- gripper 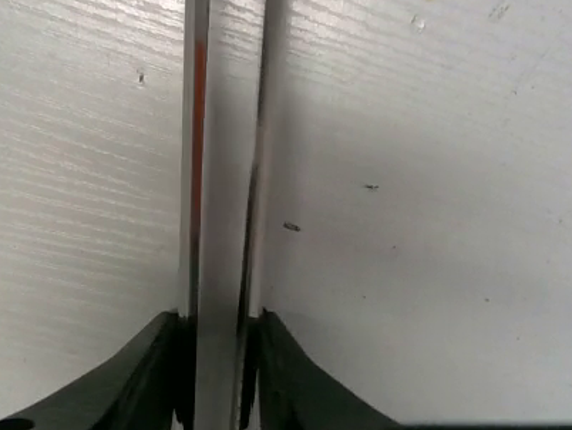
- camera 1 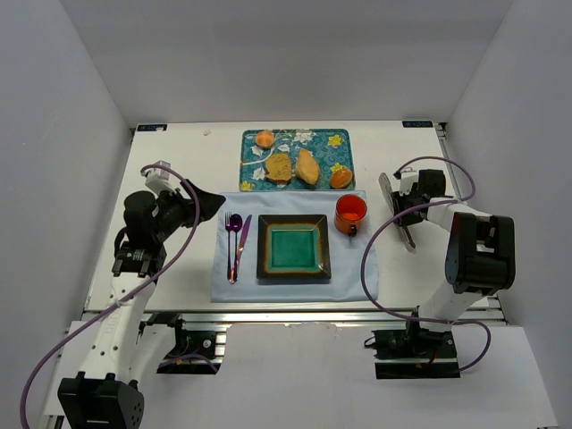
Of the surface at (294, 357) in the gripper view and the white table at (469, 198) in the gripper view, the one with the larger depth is the white table at (469, 198) in the gripper view.
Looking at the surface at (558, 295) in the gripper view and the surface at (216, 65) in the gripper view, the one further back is the surface at (558, 295) in the gripper view.
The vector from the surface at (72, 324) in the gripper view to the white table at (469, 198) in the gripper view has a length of 10.8 centimetres.
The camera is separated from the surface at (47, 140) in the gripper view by 13.3 centimetres.
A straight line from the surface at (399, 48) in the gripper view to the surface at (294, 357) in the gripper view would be 7.6 centimetres long.
